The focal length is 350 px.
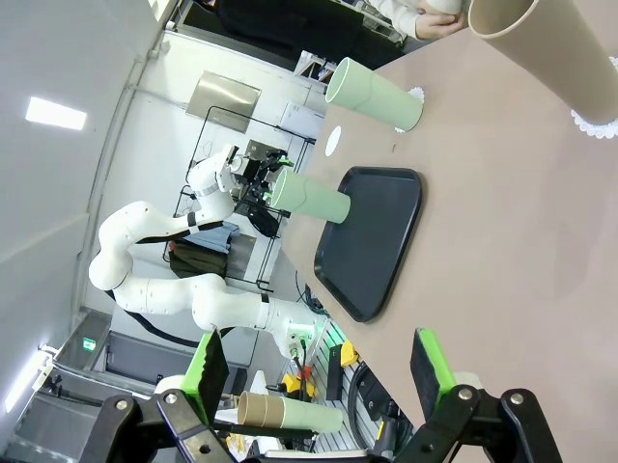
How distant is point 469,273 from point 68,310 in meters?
4.779

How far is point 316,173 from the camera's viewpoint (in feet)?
3.545

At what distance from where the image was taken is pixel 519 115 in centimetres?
35.4

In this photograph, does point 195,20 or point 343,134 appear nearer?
point 343,134

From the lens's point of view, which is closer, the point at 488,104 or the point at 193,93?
the point at 488,104

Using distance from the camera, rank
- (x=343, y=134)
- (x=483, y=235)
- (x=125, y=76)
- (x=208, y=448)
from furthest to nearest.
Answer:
(x=125, y=76) → (x=343, y=134) → (x=483, y=235) → (x=208, y=448)

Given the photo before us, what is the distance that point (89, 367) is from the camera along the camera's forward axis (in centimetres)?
393.0

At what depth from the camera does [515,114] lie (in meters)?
0.360

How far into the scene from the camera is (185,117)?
3948mm

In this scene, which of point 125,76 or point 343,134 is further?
point 125,76

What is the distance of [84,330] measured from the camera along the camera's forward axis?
4.163 m

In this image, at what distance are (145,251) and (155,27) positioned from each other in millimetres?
2750

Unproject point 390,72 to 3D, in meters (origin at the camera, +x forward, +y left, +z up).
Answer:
(0.753, -0.183, 0.398)

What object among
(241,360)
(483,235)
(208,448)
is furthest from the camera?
(241,360)

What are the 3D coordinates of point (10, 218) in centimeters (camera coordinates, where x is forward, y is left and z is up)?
(189.9, 225.5, 16.6)

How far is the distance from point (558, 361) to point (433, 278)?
21.6cm

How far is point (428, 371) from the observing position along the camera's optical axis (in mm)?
114

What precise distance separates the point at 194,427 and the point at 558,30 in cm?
30.0

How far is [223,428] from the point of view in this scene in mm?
699

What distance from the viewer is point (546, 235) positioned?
289 millimetres

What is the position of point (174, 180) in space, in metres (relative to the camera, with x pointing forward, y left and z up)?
(4.044, 1.712, 0.738)

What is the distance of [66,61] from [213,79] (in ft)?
7.380

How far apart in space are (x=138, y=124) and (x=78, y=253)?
1737 mm
